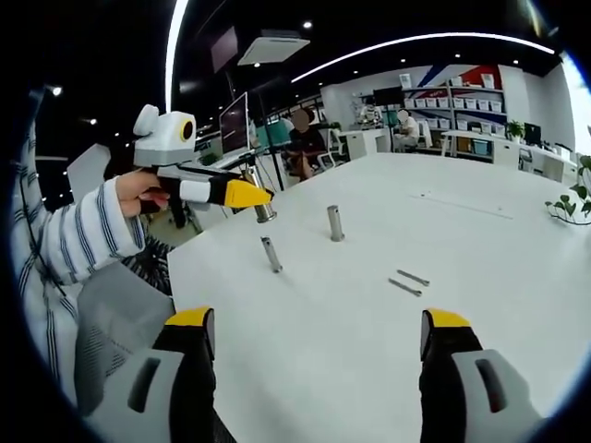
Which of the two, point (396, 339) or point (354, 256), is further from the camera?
point (354, 256)

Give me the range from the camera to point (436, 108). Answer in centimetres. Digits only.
341.7

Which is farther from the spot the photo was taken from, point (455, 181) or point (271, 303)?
point (455, 181)

